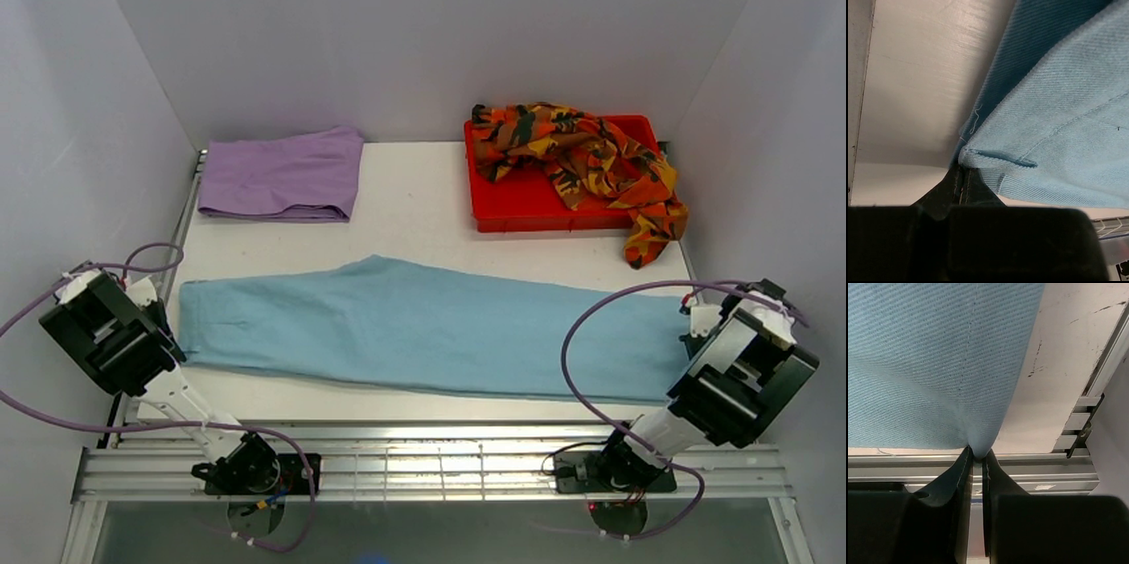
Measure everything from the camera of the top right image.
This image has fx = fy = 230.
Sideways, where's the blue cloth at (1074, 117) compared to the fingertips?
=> Around 5.4cm right.
